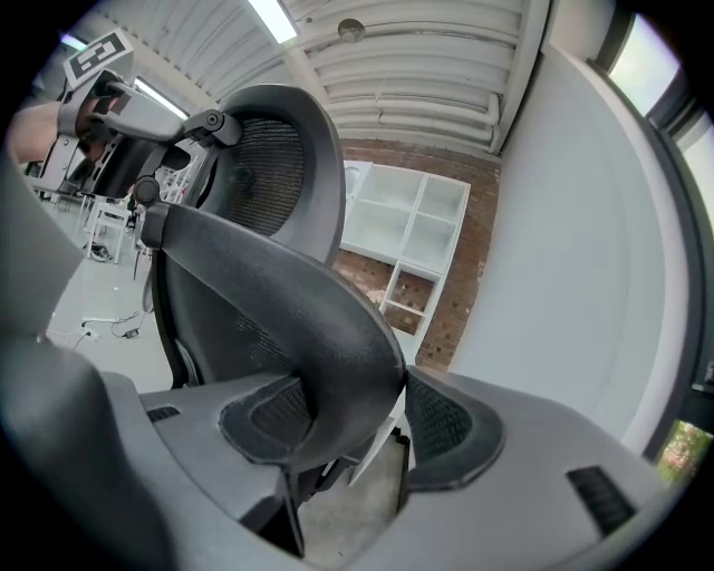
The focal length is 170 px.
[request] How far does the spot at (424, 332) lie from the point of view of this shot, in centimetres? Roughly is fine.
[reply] Depth: 91 cm.
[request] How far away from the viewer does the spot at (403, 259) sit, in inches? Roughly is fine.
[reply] Estimated at 40 in.
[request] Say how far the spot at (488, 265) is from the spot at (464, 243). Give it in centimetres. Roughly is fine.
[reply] approx 25 cm
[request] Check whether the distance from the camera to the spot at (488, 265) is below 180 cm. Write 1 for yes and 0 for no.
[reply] 1
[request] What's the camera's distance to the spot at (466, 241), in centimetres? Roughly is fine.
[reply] The camera is 117 cm from the spot at (466, 241).
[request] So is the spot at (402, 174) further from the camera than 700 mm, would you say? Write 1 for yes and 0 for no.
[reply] 1
